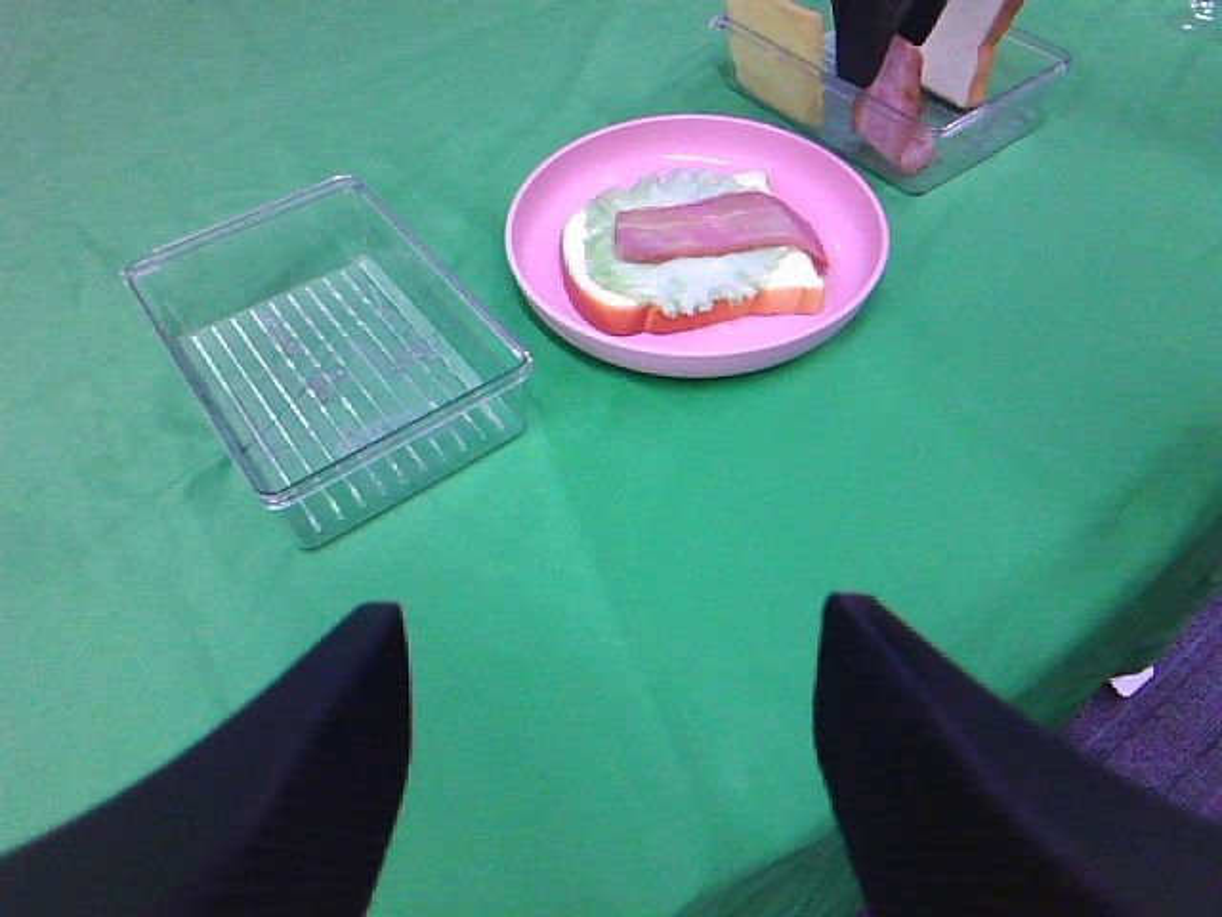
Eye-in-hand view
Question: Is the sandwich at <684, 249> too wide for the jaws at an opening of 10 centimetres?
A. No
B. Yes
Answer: B.

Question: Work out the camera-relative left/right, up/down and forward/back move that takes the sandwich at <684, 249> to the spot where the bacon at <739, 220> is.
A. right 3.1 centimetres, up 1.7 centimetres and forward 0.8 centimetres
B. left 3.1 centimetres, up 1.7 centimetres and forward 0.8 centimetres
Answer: A.

